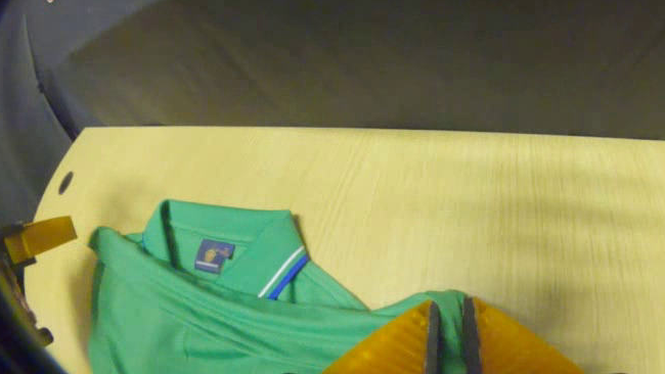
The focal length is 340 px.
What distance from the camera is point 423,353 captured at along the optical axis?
98 mm

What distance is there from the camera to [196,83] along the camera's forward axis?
293 millimetres

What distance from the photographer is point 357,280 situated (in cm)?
19.6

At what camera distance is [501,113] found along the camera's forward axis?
21.4 centimetres

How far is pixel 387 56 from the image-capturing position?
7.78 inches

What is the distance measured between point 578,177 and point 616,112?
0.07 meters

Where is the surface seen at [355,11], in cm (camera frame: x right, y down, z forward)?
(0.5, -11.5, 16.9)

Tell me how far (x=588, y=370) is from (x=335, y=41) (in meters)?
0.27

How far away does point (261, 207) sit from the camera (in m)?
0.26

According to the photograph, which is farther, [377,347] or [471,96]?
[471,96]

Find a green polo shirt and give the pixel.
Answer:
(197,342)

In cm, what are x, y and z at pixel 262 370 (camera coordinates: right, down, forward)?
(-5.5, 12.2, 16.8)

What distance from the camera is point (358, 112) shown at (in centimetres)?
26.7

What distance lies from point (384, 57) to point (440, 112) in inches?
2.77

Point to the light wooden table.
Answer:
(576, 204)

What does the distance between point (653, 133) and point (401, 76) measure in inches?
8.50

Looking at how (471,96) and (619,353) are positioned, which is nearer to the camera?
(619,353)

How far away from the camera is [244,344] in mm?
181

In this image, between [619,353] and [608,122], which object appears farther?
[608,122]
